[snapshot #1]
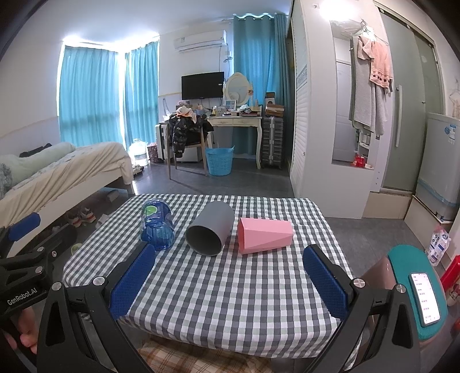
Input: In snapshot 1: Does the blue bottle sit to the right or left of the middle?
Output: Left
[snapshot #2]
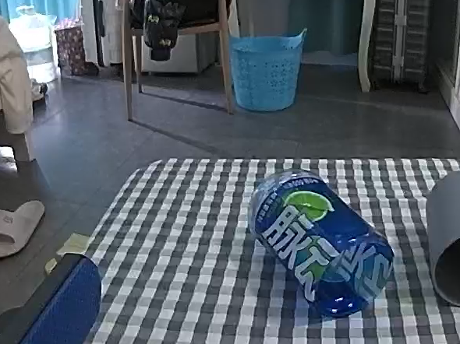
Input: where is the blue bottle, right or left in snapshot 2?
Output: Right
